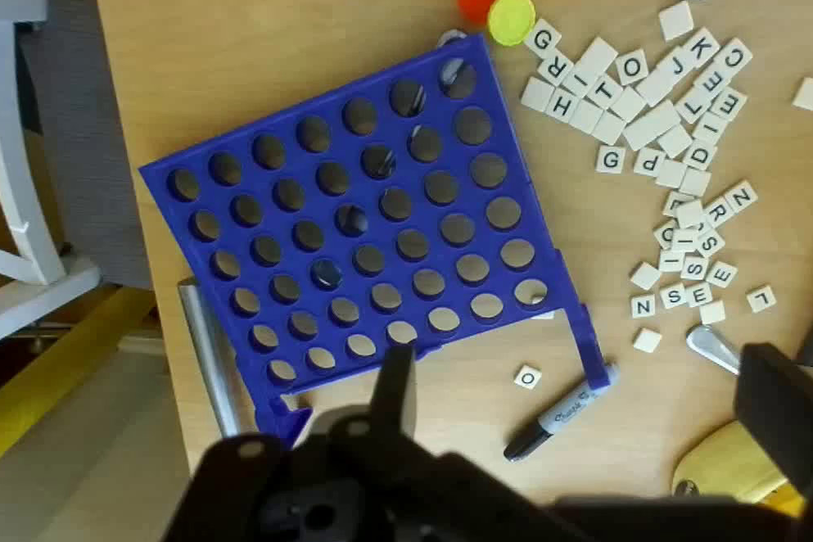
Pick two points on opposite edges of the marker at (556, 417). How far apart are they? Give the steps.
True size ≈ 13.7 cm
Endpoints: (505, 458), (618, 368)
Size in the image = √((618 - 505)² + (458 - 368)²) = 144 px
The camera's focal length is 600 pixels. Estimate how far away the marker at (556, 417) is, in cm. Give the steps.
Distance = focal length × true size / size in the image = 600 × 13.7 / 144 = 57.1 cm
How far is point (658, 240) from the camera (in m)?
0.470
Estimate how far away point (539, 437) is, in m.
0.552
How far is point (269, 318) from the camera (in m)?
0.476
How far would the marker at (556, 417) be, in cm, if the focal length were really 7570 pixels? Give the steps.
Distance = focal length × true size / size in the image = 7570 × 13.7 / 144 = 720.2 cm
